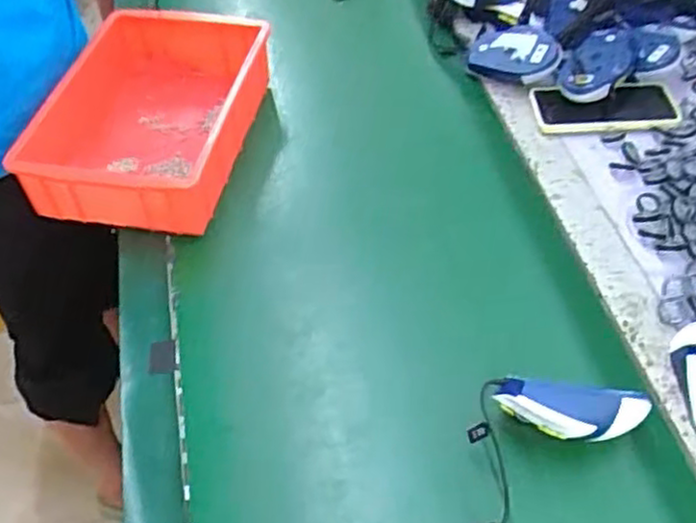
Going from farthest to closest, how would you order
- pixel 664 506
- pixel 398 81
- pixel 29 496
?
pixel 29 496 > pixel 398 81 > pixel 664 506

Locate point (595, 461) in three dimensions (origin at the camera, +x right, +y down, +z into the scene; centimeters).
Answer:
(19.5, 15.8, 58.4)

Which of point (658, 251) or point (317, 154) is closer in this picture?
point (658, 251)

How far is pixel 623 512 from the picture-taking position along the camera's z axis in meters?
0.568

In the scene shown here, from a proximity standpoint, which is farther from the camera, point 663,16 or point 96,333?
point 96,333

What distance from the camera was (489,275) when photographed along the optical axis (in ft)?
2.567

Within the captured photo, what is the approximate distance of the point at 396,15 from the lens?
1.048 meters

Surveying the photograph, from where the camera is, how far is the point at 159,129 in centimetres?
88.4

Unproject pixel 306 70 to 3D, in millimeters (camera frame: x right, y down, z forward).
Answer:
(-55, -250, 973)

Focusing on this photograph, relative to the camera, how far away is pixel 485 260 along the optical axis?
2.632ft

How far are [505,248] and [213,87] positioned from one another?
0.407 meters

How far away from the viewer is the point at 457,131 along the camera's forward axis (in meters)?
0.918

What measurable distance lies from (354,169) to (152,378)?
1.174ft

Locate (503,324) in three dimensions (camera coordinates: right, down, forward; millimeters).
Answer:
(149, 61, 713)

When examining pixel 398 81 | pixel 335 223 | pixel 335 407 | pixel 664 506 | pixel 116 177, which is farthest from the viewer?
pixel 398 81

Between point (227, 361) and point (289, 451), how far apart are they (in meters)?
0.118

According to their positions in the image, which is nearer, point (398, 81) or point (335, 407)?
point (335, 407)

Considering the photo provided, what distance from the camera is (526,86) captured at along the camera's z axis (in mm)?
875

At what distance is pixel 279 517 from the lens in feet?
1.925

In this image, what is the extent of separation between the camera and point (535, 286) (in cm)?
73.8

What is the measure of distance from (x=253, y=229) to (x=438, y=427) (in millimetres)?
337

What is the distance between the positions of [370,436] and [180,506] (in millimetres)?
163

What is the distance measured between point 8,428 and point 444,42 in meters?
1.089
